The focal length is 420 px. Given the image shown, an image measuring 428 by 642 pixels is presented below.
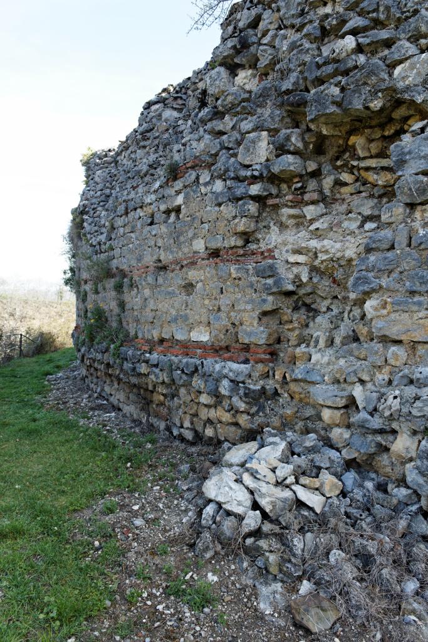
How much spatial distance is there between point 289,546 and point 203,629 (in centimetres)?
76

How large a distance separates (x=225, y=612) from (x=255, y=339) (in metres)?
2.31

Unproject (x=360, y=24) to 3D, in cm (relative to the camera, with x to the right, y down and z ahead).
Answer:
(117, -238, 337)

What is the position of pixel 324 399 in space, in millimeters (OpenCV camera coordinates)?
(953, 671, 3611)

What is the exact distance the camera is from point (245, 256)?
4.37 m

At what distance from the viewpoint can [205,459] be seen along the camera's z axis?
4465mm

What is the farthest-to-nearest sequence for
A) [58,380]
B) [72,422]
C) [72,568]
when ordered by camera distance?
[58,380] > [72,422] > [72,568]

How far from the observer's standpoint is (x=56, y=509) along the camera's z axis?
12.3 ft

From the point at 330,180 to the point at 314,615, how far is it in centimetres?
336

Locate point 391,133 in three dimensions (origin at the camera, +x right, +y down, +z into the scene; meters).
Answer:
(1.46, -1.55, 3.46)

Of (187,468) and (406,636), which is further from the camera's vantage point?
(187,468)

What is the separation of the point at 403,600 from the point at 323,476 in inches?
35.8

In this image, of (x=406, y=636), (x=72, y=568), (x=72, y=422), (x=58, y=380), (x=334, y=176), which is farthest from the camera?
(x=58, y=380)

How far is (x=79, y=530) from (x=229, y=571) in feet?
4.37

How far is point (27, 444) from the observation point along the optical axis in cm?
548

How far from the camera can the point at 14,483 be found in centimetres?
432

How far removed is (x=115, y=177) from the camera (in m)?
7.40

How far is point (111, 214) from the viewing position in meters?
7.18

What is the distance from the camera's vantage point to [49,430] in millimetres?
6020

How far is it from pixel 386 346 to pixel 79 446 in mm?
3921

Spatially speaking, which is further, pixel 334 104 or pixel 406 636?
pixel 334 104

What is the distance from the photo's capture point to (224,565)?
3.01 m

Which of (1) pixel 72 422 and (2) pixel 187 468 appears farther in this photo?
(1) pixel 72 422
